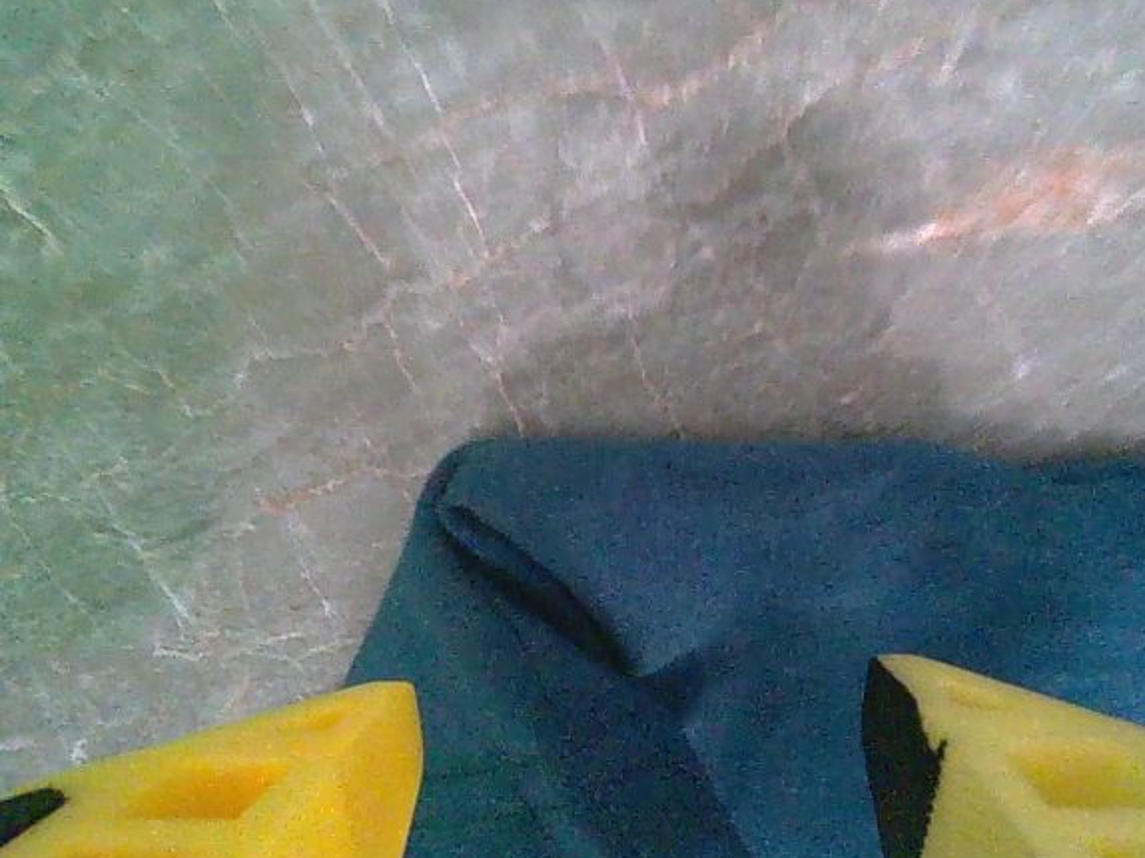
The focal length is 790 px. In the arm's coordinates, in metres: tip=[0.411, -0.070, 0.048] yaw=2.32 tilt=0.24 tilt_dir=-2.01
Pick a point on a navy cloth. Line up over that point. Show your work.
Navy cloth: pixel (635, 629)
Spot straight below the gripper: (651, 617)
Gap right in the picture ≈ -0.002 m
Gap up in the picture ≈ -0.002 m
Picture right, in the arm's axes = (cos(yaw), sin(yaw)) = (cos(2.32), sin(2.32)) = (-0.681, 0.732)
Picture up, in the arm's axes = (-sin(yaw), cos(yaw)) = (-0.732, -0.681)
Move = gap right × picture right + gap up × picture up = -0.002 × (-0.681, 0.732) + (-0.002) × (-0.732, -0.681) = (0.003, 0.000) m
Target = tip + move = (0.411, -0.070) + (0.003, 0.000) = (0.414, -0.070) m
Length of the move = √(0.003² + 0.000²) = 0.003 m
Lined up to begin with (within 0.02 m)? 0.003 < 0.02, so yes
